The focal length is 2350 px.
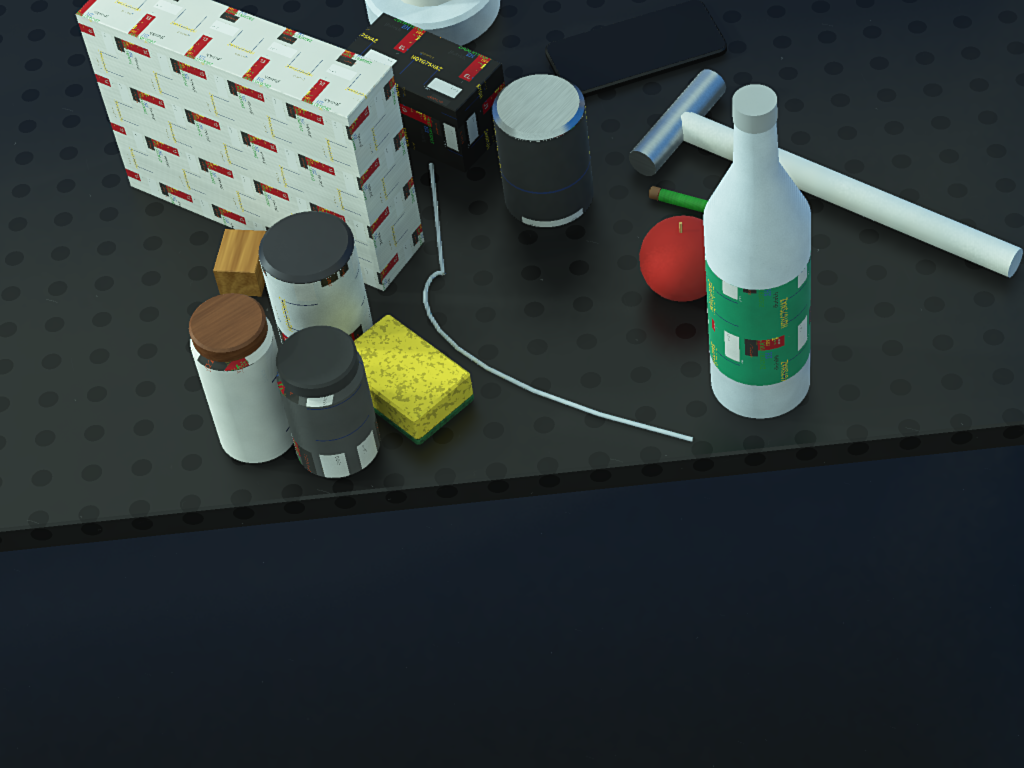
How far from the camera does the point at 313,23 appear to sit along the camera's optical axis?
211.3cm

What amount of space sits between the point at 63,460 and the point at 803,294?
58.7 centimetres

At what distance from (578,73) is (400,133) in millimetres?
256

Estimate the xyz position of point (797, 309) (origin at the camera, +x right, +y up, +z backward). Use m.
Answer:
(0.207, 0.054, -1.705)

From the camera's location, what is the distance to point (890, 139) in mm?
1956

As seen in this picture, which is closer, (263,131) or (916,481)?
(263,131)

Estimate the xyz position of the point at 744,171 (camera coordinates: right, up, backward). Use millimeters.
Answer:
(160, 146, -1613)

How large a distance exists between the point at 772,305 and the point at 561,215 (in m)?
0.28

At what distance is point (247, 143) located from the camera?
6.081 feet

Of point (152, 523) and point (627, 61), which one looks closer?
point (152, 523)

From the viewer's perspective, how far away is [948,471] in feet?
8.39

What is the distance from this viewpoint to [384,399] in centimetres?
179.5

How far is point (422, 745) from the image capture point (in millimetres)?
2407

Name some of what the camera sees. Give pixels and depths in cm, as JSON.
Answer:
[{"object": "sponge", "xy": [411, 380], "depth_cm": 180.2}, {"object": "can", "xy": [543, 150], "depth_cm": 185.5}]

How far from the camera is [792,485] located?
2.57m

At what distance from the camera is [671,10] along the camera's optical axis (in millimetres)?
2067

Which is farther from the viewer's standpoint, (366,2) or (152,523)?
(366,2)

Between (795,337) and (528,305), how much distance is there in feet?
0.82
